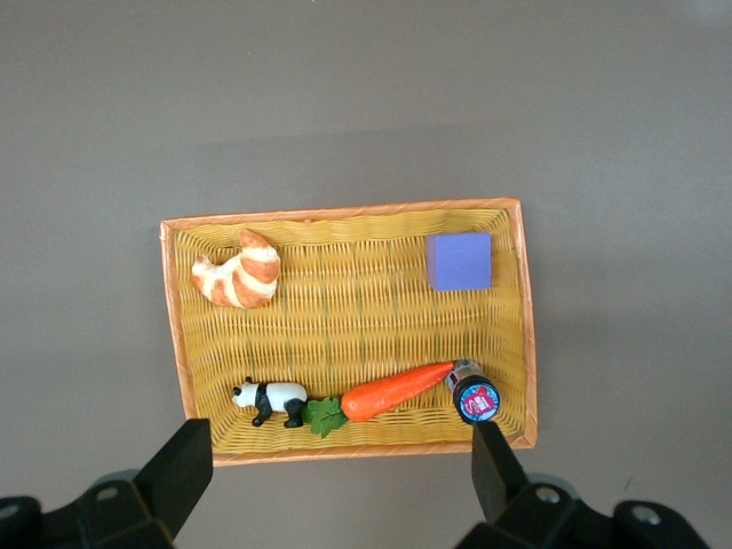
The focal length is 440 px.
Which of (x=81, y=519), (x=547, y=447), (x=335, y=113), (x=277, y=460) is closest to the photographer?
(x=81, y=519)

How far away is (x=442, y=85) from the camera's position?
0.529 metres

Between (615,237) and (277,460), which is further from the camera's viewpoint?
(615,237)

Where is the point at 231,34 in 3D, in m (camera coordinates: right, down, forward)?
(-0.165, -0.292, 0.524)

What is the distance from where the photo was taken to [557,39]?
0.524m

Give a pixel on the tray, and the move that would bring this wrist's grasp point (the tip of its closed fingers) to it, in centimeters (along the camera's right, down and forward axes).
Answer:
(343, 337), offset (-2.2, 1.0, 38.7)

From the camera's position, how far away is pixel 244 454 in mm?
506

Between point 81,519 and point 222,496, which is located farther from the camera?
point 222,496

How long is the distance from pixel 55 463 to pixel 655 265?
80.7 centimetres

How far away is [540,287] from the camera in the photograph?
550 millimetres

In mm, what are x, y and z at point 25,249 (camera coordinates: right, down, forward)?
(-428, -37, 547)

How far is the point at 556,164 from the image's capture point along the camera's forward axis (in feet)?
1.761

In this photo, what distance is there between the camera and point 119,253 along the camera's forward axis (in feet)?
1.796

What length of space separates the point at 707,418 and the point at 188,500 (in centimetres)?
66.2

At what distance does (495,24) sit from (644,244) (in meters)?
0.323

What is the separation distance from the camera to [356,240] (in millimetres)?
538

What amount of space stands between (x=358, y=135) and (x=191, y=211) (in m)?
0.224

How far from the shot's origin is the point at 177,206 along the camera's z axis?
0.542 metres
